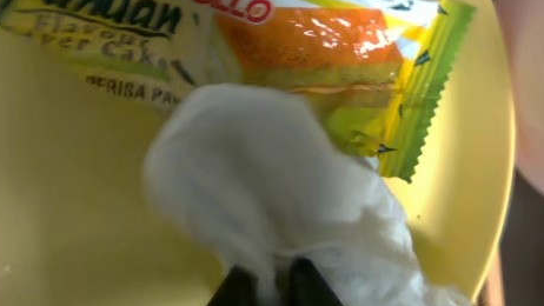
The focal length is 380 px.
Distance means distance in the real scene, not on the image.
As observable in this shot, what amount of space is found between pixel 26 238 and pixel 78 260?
1.4 cm

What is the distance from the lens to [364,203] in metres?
0.090

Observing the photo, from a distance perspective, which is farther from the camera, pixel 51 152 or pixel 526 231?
pixel 526 231

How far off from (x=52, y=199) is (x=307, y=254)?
7.0 cm

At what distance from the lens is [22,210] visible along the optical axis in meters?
0.100

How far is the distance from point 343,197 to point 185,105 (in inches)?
1.70

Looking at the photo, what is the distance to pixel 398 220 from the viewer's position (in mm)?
93

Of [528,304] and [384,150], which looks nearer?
[384,150]

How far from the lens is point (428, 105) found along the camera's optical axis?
103 mm

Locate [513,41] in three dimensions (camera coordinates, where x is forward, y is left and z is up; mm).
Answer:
(102, -65, 30)

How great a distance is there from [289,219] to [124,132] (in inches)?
1.90

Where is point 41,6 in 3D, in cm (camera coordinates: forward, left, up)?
(8.8, 5.4, 3.5)

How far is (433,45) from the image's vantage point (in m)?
0.101

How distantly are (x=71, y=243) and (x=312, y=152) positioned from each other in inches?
2.77

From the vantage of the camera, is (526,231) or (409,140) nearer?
(409,140)

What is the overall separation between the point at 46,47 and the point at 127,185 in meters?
0.040

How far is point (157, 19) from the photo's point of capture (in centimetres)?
9.1

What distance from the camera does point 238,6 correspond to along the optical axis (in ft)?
0.303

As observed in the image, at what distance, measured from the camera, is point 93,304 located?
0.106 meters

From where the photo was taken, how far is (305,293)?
0.076 meters

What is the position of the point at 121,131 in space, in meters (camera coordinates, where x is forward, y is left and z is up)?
(0.098, 0.039, 0.006)
